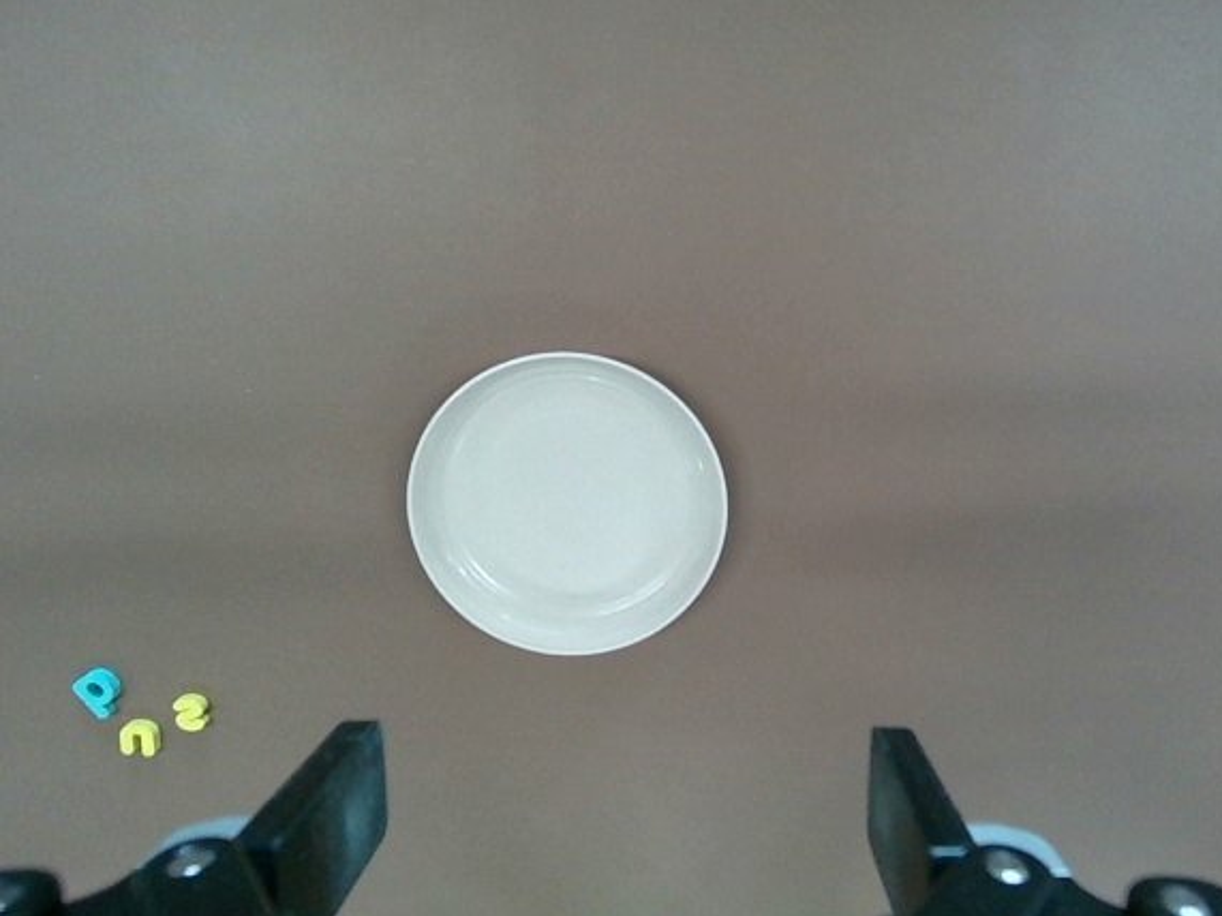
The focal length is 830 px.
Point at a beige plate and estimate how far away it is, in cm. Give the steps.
Location: (570, 501)
Opposite edges: (407, 505), (728, 505)
Size in the image = 728 - 407 = 321 px
True size ≈ 20.0 cm
Depth = focal length * true size / size in the image = 830 * 20.0 / 321 = 51.7 cm
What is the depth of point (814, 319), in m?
0.51
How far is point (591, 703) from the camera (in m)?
0.58
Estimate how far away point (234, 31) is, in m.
0.47
